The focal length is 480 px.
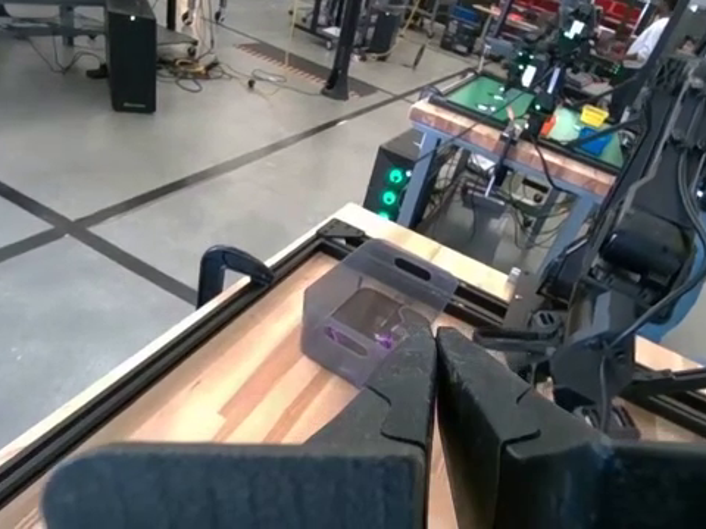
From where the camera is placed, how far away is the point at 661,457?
0.110 feet

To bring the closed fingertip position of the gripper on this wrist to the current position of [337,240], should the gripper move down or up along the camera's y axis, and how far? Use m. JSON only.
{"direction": "up", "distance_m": 0.059}

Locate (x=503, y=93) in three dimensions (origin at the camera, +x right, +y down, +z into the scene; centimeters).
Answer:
(69.9, -79.4, 215.3)

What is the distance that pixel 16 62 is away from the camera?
3.270 m

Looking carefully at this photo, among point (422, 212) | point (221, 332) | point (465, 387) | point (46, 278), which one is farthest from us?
point (422, 212)

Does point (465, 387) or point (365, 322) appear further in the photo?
point (365, 322)

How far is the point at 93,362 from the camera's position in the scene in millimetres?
1547

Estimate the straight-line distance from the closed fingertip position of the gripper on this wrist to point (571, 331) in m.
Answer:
0.324

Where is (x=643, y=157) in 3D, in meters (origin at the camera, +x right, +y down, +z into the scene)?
(0.329, -0.121, 0.511)

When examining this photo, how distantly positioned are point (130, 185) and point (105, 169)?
0.195 meters

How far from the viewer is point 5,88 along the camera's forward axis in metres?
2.954

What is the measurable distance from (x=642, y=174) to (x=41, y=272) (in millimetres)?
1961

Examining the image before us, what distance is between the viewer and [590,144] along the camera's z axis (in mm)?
1665

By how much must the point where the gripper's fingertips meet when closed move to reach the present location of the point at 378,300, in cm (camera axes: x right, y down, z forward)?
(1.9, 3.2, 58.6)

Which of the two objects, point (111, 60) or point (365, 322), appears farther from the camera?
point (111, 60)

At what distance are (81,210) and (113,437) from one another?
6.612ft

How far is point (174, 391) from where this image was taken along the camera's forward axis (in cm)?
49.8

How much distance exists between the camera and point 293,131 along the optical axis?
3.518m

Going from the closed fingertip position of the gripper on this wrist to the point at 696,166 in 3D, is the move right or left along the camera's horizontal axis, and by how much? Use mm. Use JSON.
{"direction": "right", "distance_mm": 282}

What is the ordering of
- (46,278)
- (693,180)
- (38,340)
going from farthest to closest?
(46,278)
(38,340)
(693,180)

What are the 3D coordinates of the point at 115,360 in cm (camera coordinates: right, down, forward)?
(-74.8, 30.6, 156.8)

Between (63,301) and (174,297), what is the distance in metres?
0.351

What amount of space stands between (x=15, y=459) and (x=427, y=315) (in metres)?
0.473

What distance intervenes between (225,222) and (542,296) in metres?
1.878

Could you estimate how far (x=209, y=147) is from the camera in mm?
2977

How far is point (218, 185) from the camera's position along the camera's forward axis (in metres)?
2.633
